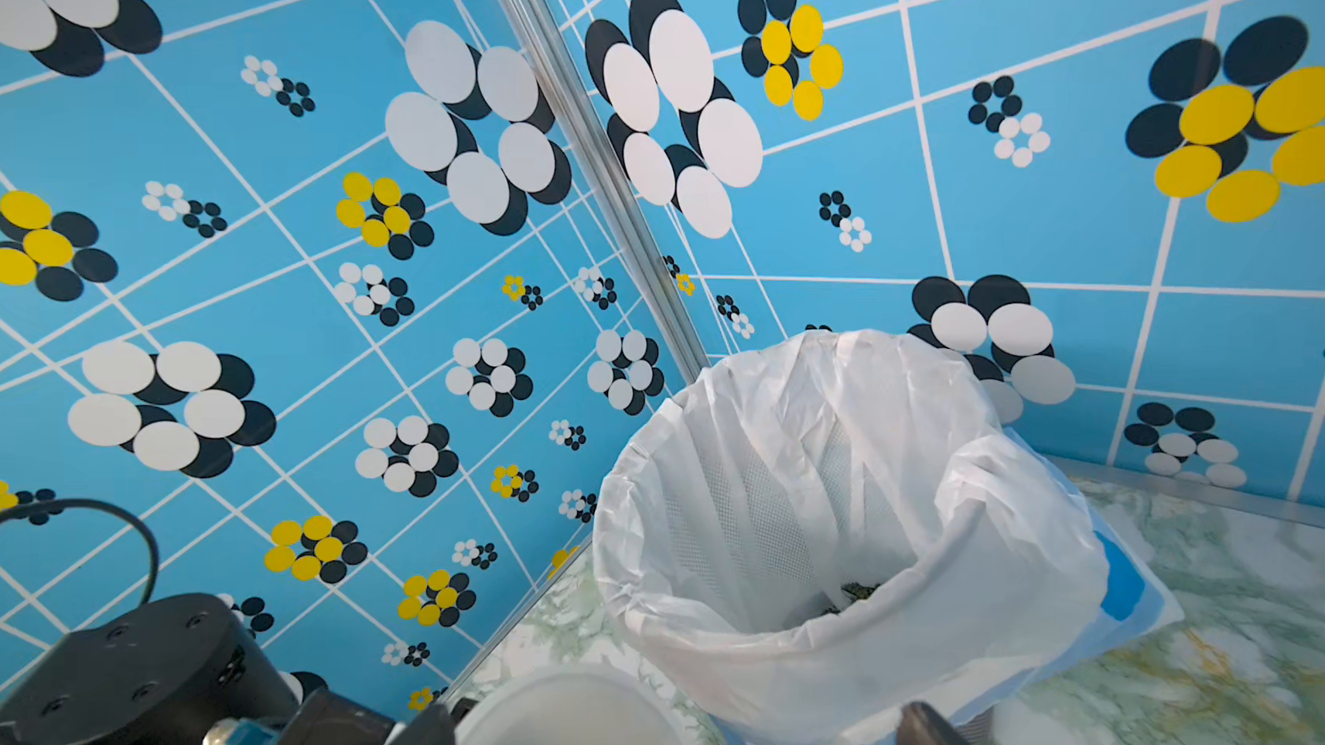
1. How wide is the white bag at (x=694, y=435), so I know how far to open the claw? Answer in mm. Digits only.
192
